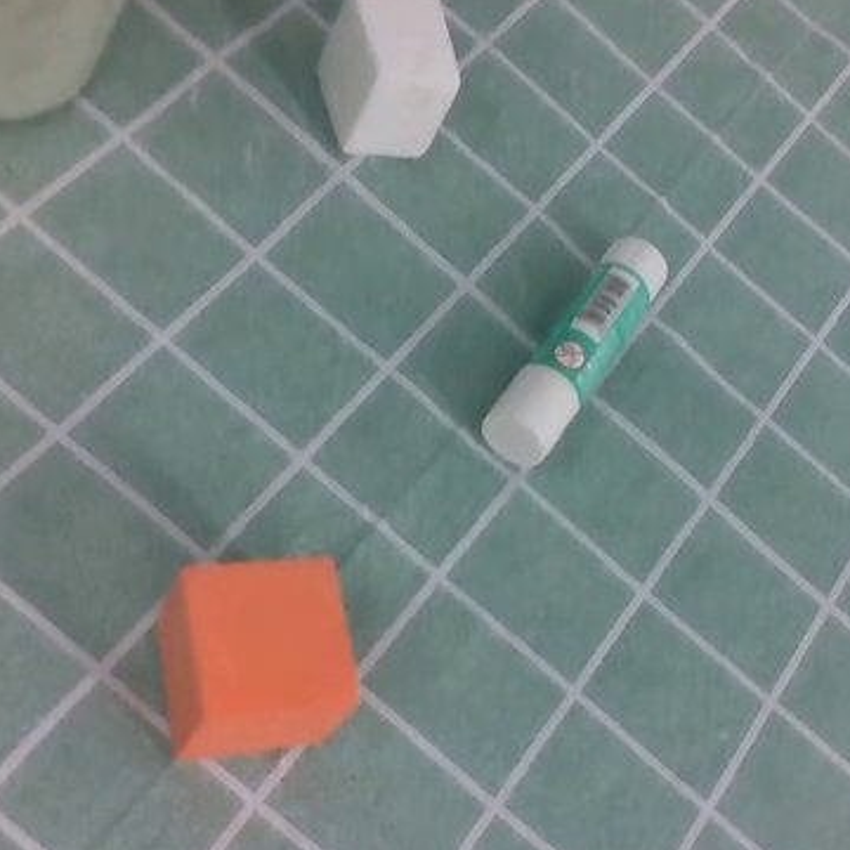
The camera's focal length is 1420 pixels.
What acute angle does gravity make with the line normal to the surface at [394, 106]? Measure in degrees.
87

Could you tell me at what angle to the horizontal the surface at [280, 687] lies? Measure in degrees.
3

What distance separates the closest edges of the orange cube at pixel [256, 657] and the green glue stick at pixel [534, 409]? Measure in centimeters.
8.2

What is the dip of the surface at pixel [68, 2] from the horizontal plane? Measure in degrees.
82

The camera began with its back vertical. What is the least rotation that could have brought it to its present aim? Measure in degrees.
56

